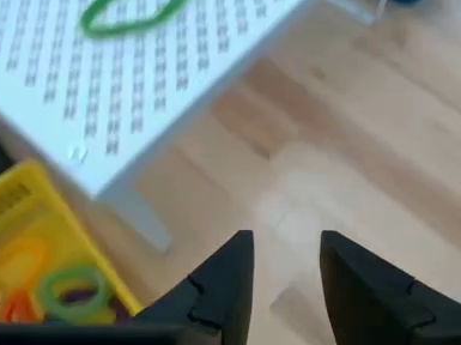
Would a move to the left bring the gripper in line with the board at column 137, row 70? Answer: yes
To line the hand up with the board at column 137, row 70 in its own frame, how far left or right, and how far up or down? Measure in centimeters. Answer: 7.0 cm to the left and 3.8 cm up
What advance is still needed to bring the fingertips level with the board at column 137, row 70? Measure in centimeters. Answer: 11.6 cm
